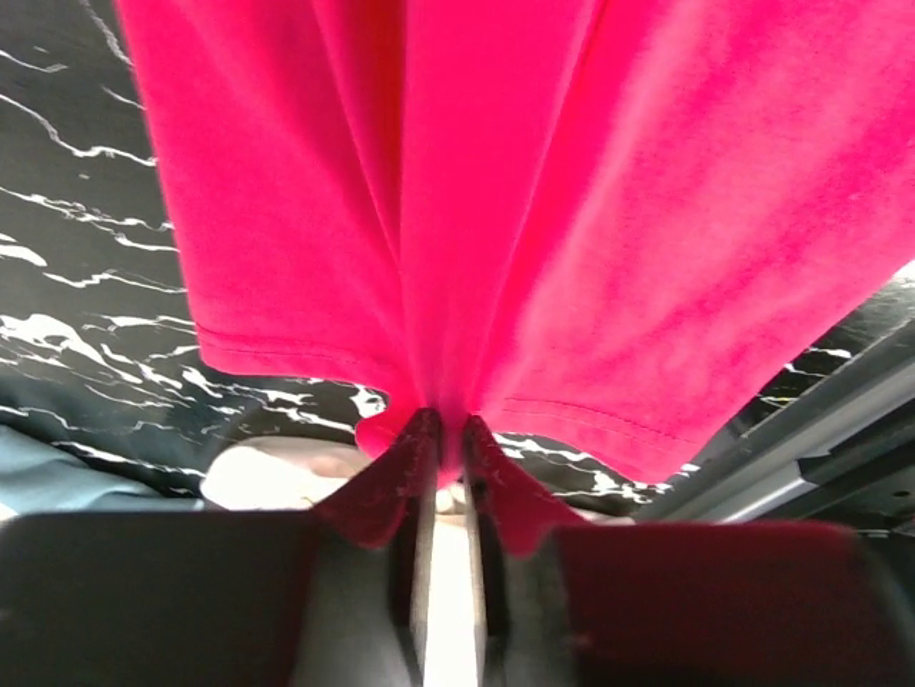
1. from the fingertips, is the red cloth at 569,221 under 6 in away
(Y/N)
Y
